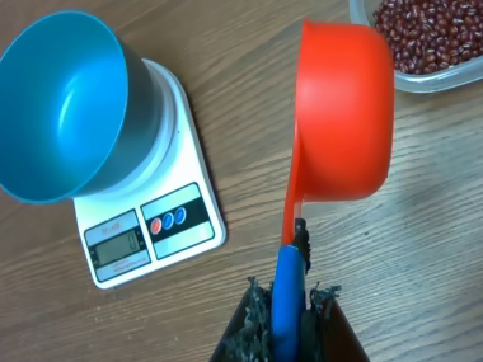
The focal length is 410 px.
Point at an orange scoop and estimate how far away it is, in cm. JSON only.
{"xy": [345, 84], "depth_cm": 11.5}
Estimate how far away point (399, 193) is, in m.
0.34
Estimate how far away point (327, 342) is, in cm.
6.7
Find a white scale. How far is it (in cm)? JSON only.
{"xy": [149, 221], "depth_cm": 39.5}
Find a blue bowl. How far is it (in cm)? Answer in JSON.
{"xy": [70, 112], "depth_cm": 42.0}
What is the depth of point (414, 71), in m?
0.31
